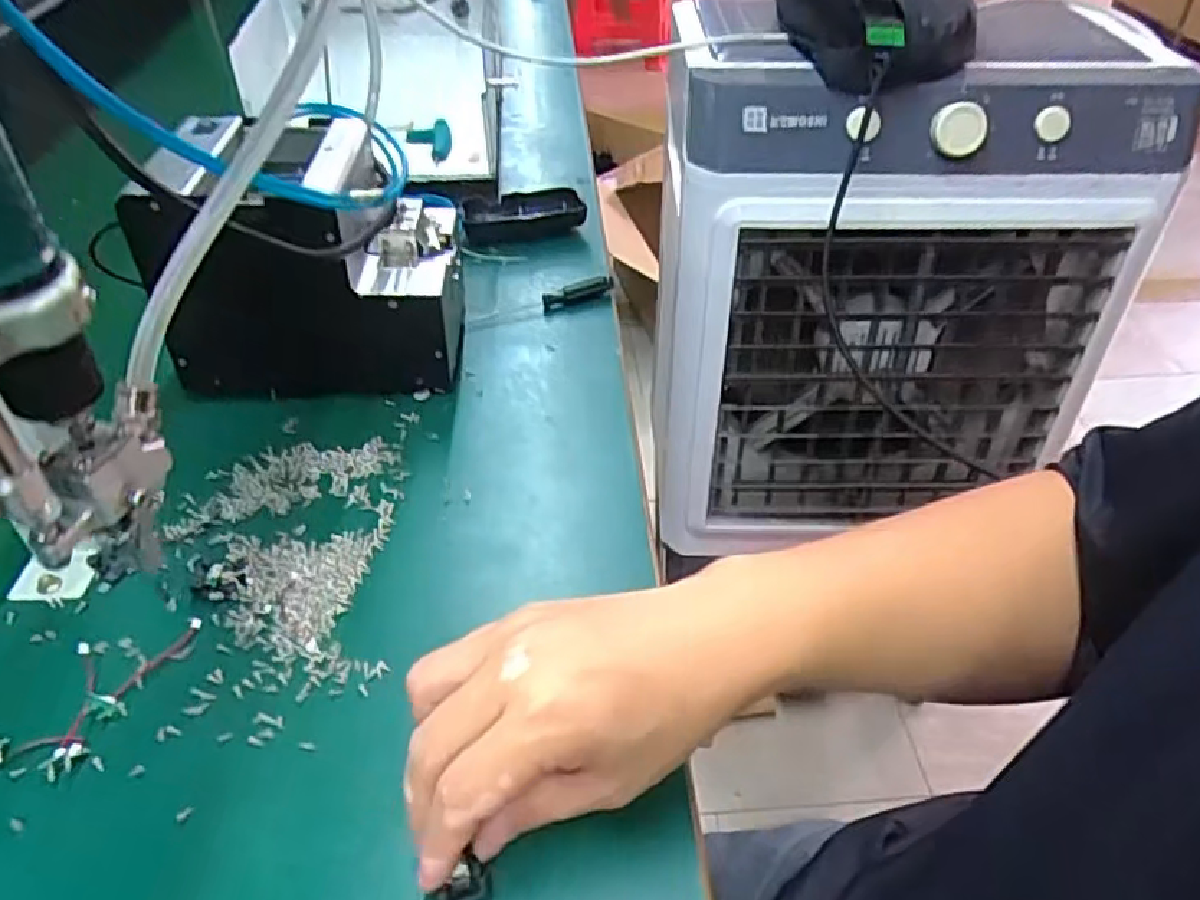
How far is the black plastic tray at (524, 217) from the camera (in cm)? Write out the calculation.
Endpoints: (462, 224), (587, 210)
Actual size ≈ 11.3 cm
Size in the image = √((587 - 462)² + (224 - 210)²) = 126 px
Focal length ≈ 840 px
Depth = focal length · actual size / size in the image = 840 · 11.3 / 126 = 75.3 cm
